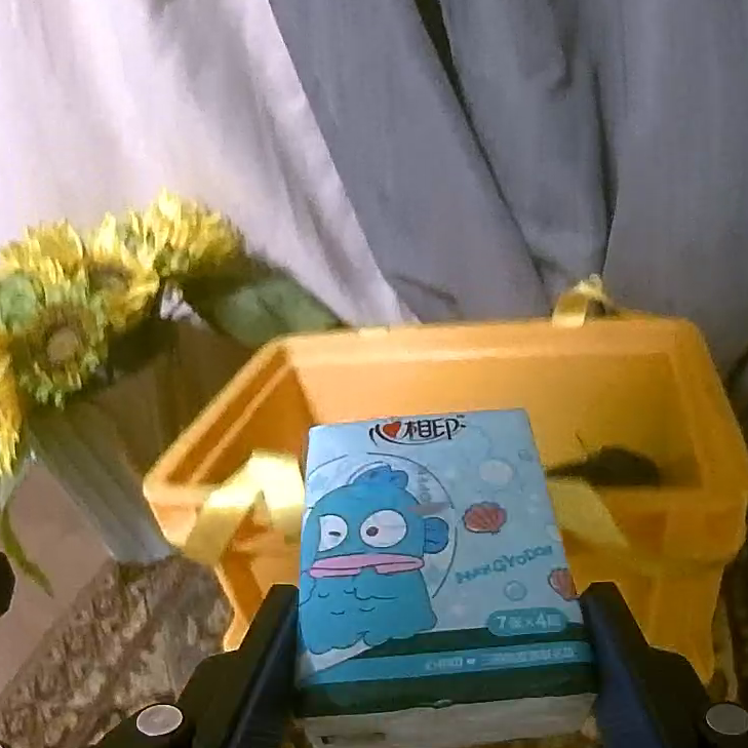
Operator: Does the blue tissue pack near <440, 612> fit in 2.2 cm of space side to side? Return a boolean.
Robot: False
Operator: Guess how far the blue tissue pack near <440, 612> is from the lens. Answer in cm. Round it.
Robot: About 11 cm
